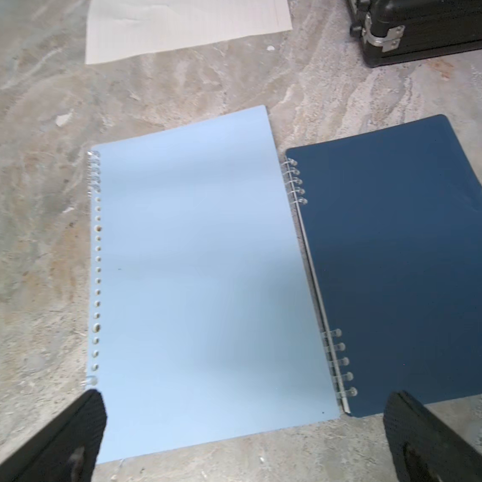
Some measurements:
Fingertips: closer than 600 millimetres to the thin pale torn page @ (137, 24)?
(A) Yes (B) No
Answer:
A
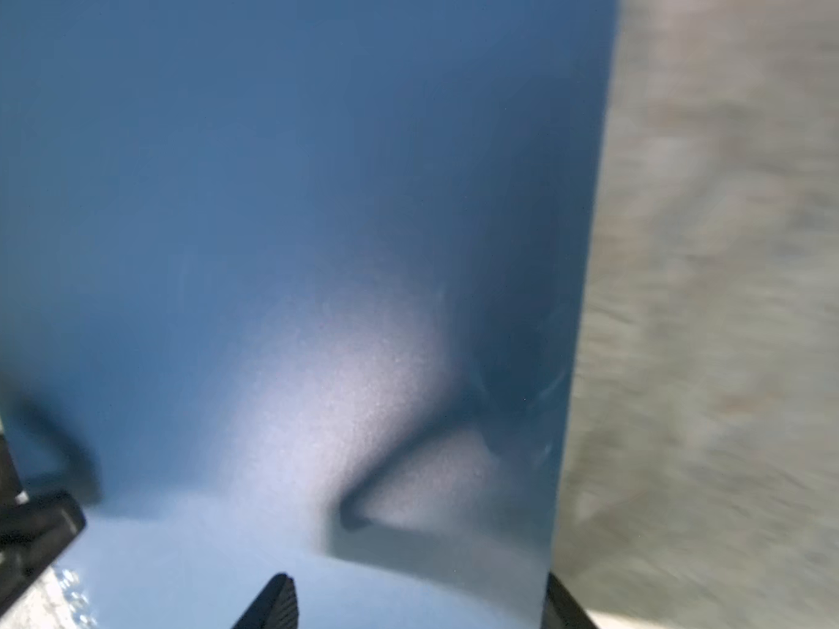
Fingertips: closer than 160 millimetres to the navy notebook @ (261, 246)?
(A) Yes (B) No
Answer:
A
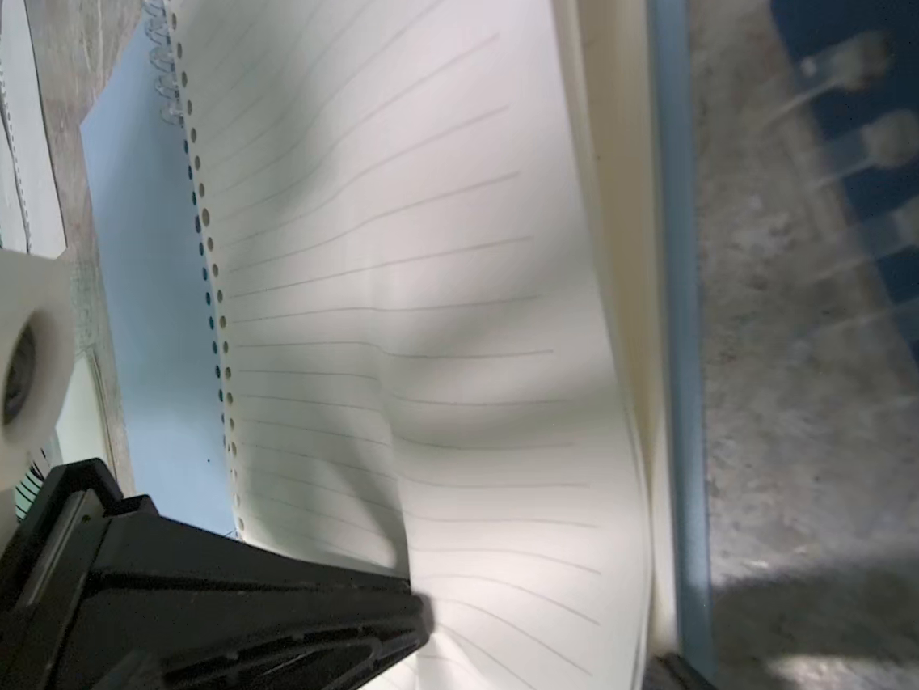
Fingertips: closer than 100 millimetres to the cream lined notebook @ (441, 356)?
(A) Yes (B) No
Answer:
A
